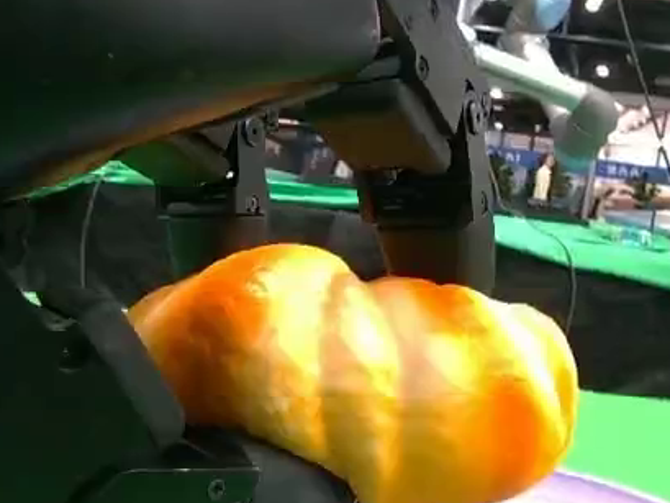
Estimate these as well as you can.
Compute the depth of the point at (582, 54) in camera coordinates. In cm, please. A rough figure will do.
588 cm
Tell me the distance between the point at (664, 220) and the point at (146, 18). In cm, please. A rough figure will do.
134 cm
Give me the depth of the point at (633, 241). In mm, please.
994 mm
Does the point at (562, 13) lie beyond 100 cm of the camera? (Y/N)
Y
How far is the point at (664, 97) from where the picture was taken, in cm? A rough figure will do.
571 cm
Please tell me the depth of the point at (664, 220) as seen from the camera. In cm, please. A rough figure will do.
122 cm
